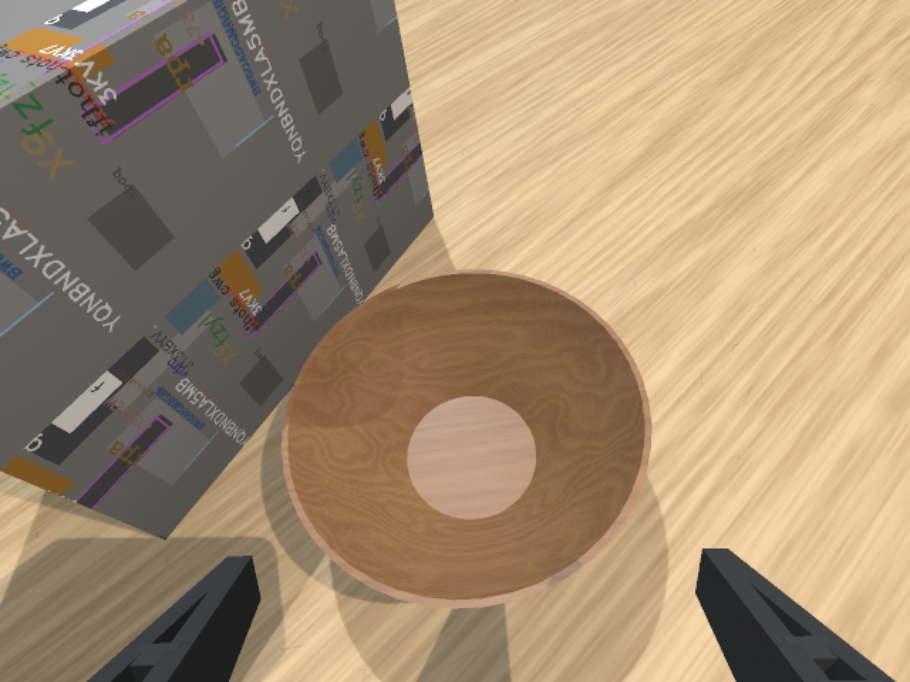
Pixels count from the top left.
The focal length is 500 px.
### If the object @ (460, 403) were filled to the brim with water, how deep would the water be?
0.033 meters

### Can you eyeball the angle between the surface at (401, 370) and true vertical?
39°

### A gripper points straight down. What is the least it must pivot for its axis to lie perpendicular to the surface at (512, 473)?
0°

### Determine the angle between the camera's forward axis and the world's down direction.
35°

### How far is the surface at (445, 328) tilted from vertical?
38°

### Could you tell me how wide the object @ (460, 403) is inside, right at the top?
0.090 meters

